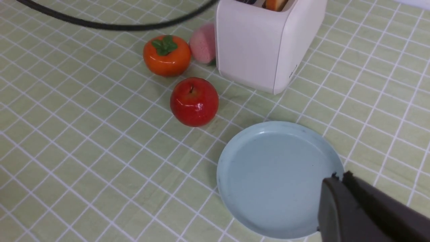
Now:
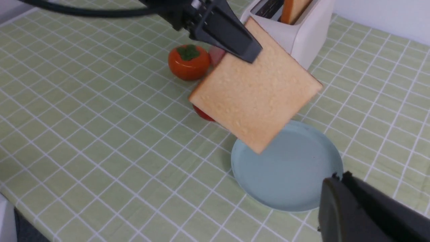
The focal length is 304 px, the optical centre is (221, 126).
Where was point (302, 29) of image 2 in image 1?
[292, 16]
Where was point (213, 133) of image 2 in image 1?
[197, 141]
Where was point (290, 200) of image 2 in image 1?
[286, 220]
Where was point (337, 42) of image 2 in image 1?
[338, 18]
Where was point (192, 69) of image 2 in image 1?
[170, 66]
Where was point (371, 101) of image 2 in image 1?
[378, 89]
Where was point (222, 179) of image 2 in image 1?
[208, 199]
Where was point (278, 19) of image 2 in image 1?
[263, 5]
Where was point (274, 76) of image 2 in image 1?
moved
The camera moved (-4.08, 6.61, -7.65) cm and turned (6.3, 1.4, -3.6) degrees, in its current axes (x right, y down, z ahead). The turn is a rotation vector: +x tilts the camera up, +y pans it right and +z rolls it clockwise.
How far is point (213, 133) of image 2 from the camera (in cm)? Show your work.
Same point in image 1: (197, 141)
Lens distortion: small
With the camera's turn undone = (197, 141) rotated by (-6.3, -1.4, 3.6) degrees = (187, 173)
Shift in y = 173 - 133 = 40 px
Pixels from centre = 173 - 126 = 47 px
Depth = (focal length * move down - pixels from centre * move ahead) / shift = (304 * 6.61 - 47 * (-7.65)) / 40 = (2009.44 - (-359.55)) / 40 = 2368.99 / 40 = 59.2 cm
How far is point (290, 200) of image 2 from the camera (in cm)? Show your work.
Same point in image 1: (286, 220)
Lens distortion: small
With the camera's turn undone = (286, 220) rotated by (-6.3, -1.4, 3.6) degrees = (274, 261)
Shift in y = 261 - 200 = 61 px
Pixels from centre = 261 - 126 = 135 px
Depth = (focal length * move down - pixels from centre * move ahead) / shift = (304 * 6.61 - 135 * (-7.65)) / 61 = (2009.44 - (-1032.75)) / 61 = 3042.19 / 61 = 49.9 cm
